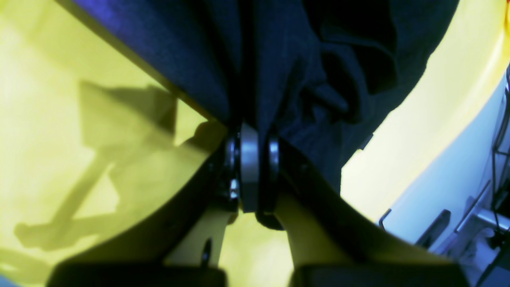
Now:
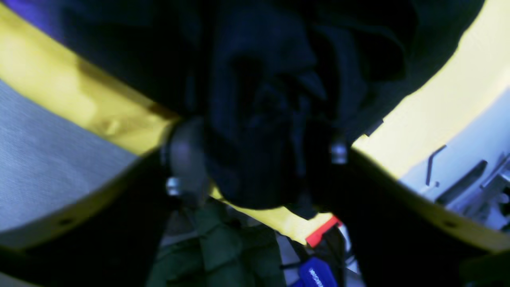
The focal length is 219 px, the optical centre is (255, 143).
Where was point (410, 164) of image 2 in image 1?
hidden
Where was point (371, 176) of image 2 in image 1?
on the gripper
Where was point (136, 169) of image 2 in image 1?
on the gripper
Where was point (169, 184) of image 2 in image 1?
on the gripper
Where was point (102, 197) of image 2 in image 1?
on the gripper
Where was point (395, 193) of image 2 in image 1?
on the gripper
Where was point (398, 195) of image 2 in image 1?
on the gripper
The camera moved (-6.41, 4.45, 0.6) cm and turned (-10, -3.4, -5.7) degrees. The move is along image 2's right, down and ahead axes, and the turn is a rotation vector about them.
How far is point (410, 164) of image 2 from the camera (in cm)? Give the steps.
Same point in image 1: hidden, so can't triangulate
Depth by eye ≈ 29.9 cm
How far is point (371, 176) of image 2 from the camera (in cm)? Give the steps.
Same point in image 1: it moves with the camera, so can't triangulate
Depth by eye ≈ 7.2 cm
